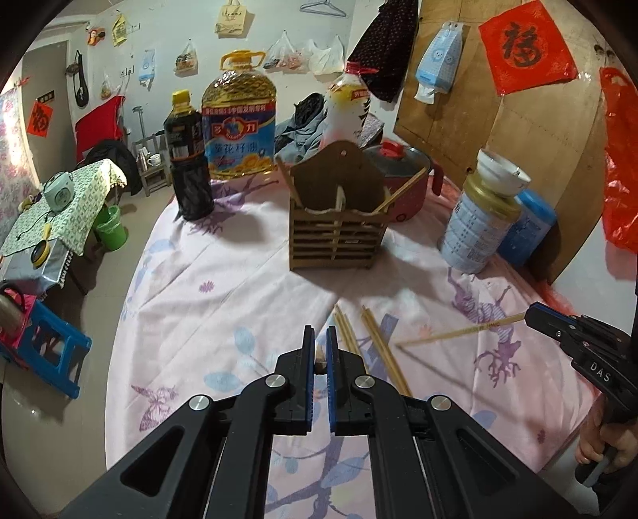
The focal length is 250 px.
The depth at the spot at column 375, row 447 is 5.4 centimeters.
The range from the camera to the spot at column 426, row 369 is 31.0 centimeters.
Measured from the camera, the spot at column 285, row 90 is 191.8 centimeters away.
